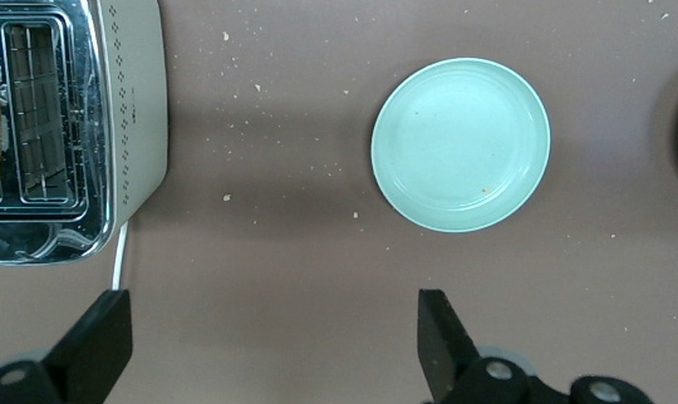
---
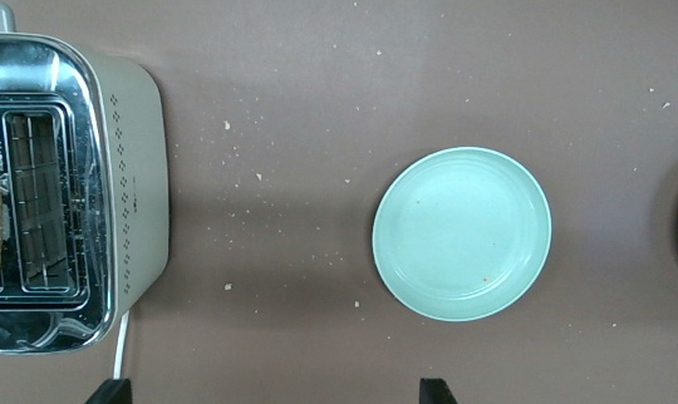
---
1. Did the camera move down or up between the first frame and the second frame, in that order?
up
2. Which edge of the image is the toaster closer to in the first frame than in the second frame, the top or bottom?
top
